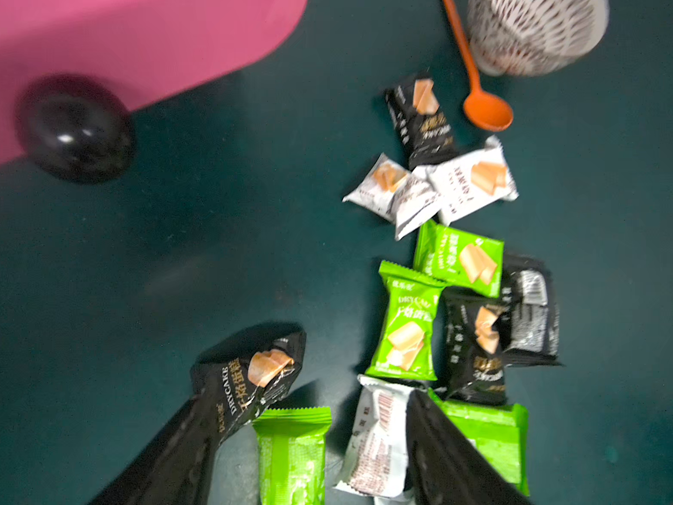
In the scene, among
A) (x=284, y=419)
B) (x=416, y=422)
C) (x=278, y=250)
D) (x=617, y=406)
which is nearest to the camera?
(x=416, y=422)

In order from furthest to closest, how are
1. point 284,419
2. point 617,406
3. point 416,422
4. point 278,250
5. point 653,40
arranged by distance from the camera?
point 653,40
point 617,406
point 278,250
point 284,419
point 416,422

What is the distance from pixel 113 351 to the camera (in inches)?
7.24

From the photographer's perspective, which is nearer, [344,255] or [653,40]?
[344,255]

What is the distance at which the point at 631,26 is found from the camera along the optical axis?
1.143 ft

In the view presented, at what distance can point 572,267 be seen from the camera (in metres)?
0.279

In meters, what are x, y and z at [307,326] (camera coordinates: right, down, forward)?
(-0.023, 0.051, 0.216)

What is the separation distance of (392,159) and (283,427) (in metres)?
0.210

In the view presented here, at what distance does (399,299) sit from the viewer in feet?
0.705

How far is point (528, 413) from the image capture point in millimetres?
248

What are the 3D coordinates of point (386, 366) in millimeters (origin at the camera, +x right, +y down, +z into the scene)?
(35, 75, 210)

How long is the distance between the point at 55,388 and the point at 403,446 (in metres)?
0.231

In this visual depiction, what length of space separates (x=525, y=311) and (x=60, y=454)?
1.094ft

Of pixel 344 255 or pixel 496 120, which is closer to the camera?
pixel 344 255

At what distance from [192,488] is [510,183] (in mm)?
284

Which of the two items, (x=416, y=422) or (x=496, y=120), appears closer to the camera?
(x=416, y=422)

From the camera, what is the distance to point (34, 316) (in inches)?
6.91

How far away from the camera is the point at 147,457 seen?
66mm

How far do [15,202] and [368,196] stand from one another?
0.825ft

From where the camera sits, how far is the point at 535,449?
245mm

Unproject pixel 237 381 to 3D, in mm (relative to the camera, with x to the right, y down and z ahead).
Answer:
(-63, 77, 180)

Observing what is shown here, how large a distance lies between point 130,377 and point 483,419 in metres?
0.247

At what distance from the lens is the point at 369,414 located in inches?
8.02
